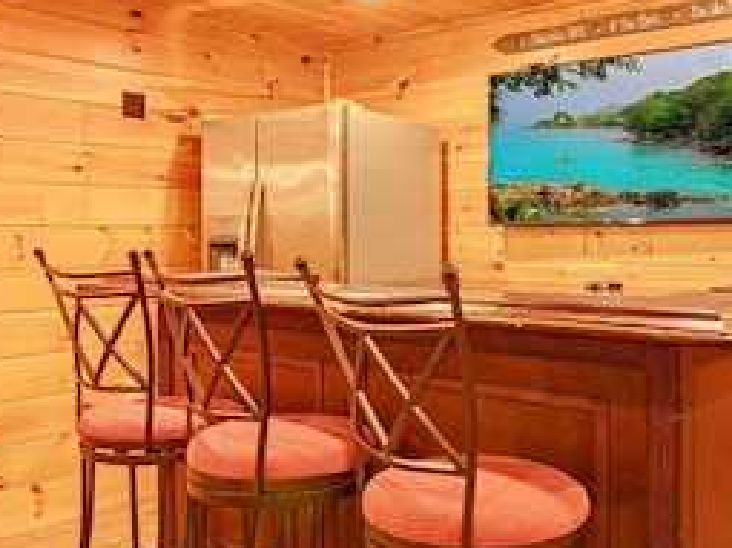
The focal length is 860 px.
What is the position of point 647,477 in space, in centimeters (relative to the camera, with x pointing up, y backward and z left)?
(-40, -167, -56)

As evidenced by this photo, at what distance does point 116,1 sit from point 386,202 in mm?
1547

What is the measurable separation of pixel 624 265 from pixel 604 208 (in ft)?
0.90

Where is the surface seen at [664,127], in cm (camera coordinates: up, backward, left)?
(63, -355, -129)

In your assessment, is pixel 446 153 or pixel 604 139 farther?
pixel 446 153

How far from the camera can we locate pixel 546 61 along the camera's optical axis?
397 cm

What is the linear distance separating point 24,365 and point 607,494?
285 centimetres

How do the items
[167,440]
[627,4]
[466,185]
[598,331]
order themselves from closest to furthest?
[598,331] → [167,440] → [627,4] → [466,185]

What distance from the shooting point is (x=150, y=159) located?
4.26 m

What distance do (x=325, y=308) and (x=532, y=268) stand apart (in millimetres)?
2668

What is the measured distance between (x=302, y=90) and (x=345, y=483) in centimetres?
337

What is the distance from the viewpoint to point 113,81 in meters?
4.11

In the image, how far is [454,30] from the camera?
14.3 ft

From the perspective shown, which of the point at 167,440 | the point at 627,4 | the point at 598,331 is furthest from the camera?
the point at 627,4

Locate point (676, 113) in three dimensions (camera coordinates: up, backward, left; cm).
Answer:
(69, -350, -133)

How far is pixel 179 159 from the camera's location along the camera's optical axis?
4351 mm

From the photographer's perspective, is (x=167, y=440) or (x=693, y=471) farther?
(x=167, y=440)

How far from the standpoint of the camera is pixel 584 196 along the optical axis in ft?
12.6

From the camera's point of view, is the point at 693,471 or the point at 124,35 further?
the point at 124,35

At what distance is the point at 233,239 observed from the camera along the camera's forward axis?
4129mm

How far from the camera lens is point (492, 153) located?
4.21 metres

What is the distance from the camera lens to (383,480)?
66.5 inches

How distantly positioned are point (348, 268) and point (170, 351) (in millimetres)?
1187
